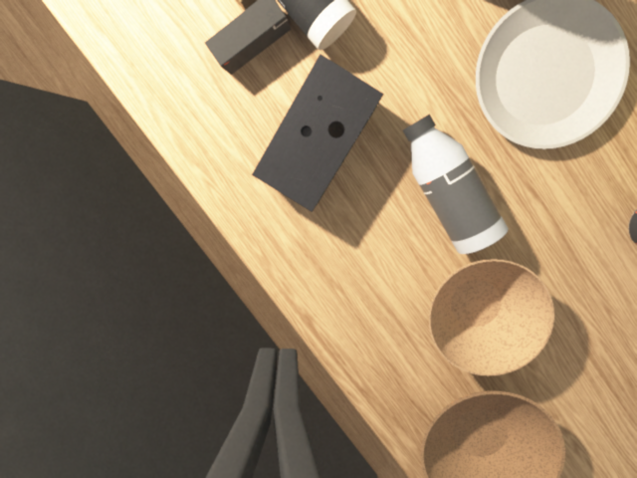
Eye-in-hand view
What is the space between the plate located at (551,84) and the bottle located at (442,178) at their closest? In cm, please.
3.8
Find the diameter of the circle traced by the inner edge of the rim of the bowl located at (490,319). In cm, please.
12.0
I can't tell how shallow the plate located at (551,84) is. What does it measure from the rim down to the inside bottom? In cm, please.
1.3
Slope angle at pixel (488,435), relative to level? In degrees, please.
0
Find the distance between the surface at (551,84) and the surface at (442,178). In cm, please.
15.6
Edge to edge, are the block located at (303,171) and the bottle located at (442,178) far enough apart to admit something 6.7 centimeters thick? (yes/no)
no
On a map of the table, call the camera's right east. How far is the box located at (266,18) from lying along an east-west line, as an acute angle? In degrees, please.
34
